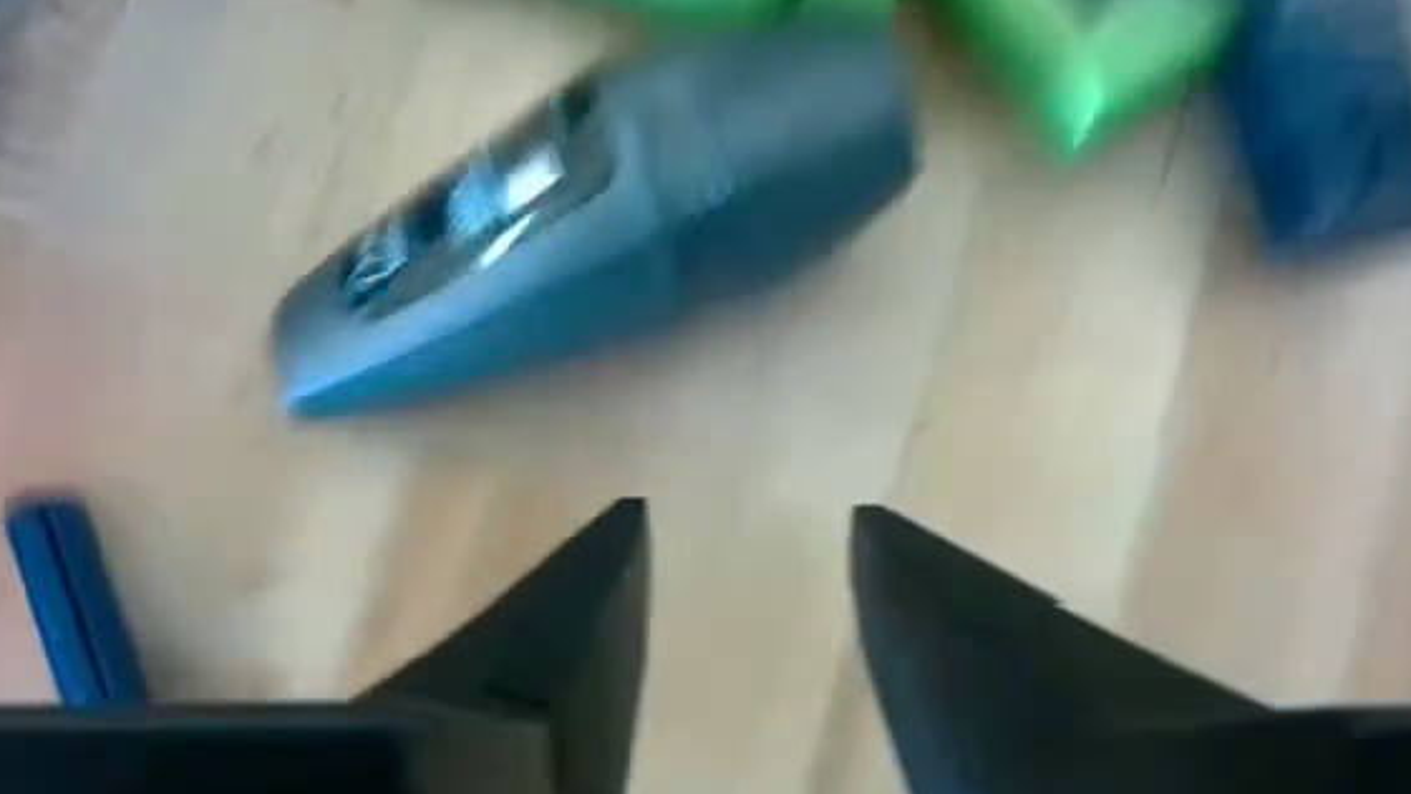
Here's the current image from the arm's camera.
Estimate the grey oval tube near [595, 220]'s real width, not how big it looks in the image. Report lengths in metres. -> I'd put it at 0.039 m.
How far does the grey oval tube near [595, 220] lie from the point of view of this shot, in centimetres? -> The depth is 11.8 cm.
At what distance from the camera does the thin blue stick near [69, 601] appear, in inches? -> It's roughly 5.7 in from the lens.
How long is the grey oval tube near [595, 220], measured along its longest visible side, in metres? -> Roughly 0.108 m at its longest.
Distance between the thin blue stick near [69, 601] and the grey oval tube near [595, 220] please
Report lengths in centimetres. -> It comes to 11.8 cm.
